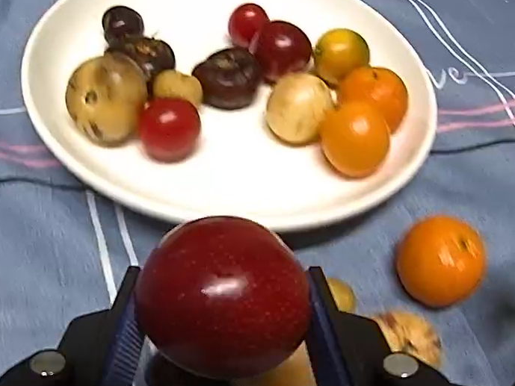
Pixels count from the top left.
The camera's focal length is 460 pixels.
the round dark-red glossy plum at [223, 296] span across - 3.9 centimeters.
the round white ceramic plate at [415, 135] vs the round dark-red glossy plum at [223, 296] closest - The round dark-red glossy plum.
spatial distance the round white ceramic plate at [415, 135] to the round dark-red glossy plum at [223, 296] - 19.8 centimeters.
